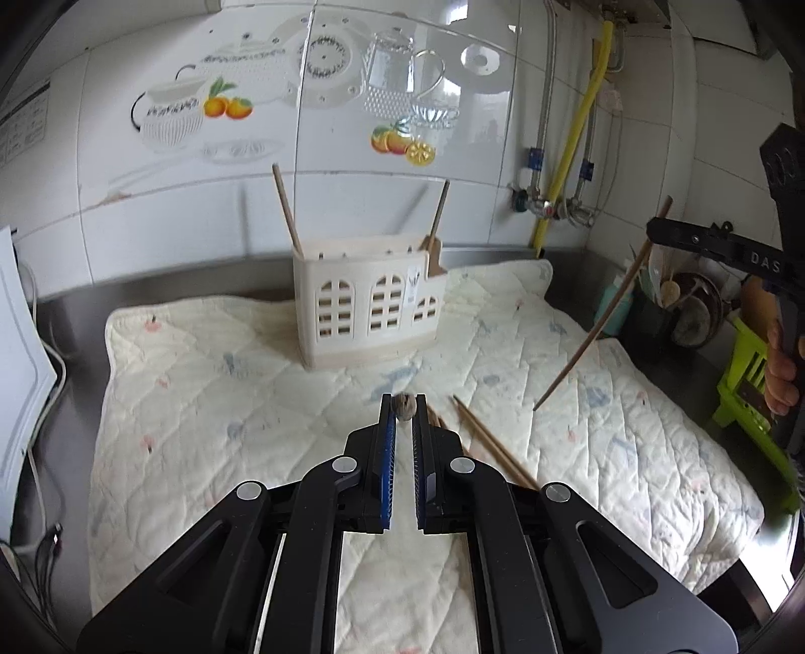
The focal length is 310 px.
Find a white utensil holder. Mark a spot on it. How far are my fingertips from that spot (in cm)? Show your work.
Where the fingertips would meet: pixel (405, 406), depth ≈ 13.1 cm
White utensil holder: pixel (370, 298), depth ≈ 34.8 cm
Forward = object depth - fingertip depth = 34.8 - 13.1 = 21.7 cm
Right of the fingertips ≈ -4.0 cm
Down from the fingertips ≈ -6.5 cm
Distance = sqrt(forward^2 + right^2 + down^2) = sqrt(21.7^2 + (-4.0)^2 + (-6.5)^2) = 23.0 cm
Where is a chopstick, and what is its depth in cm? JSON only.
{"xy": [496, 448], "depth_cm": 28.6}
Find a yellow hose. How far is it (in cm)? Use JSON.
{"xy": [568, 144], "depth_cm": 43.5}
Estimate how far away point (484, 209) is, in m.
0.494
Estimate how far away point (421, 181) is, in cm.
42.6
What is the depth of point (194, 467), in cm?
21.9
